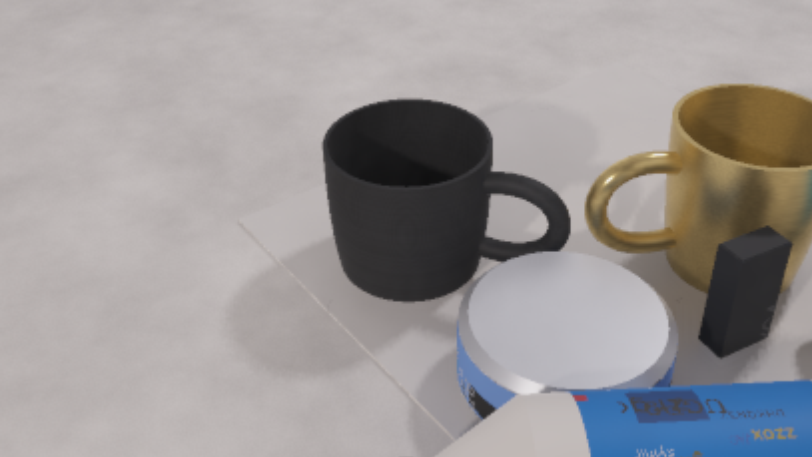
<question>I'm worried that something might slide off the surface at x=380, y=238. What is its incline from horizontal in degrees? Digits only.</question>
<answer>88</answer>
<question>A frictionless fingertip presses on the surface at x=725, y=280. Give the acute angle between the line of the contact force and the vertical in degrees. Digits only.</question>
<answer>90</answer>
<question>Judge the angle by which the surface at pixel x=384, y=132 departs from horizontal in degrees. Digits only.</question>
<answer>89</answer>
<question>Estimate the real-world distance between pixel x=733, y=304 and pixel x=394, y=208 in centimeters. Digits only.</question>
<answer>14.1</answer>
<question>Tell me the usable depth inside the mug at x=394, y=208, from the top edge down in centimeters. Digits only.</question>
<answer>5.7</answer>
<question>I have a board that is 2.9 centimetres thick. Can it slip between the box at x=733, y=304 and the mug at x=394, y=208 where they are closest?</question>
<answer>yes</answer>
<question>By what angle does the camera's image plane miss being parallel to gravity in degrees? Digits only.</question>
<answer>38</answer>
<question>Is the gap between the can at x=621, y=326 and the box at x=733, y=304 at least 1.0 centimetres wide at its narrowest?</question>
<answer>yes</answer>
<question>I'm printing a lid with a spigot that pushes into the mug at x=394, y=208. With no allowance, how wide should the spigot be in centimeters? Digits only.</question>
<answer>7.1</answer>
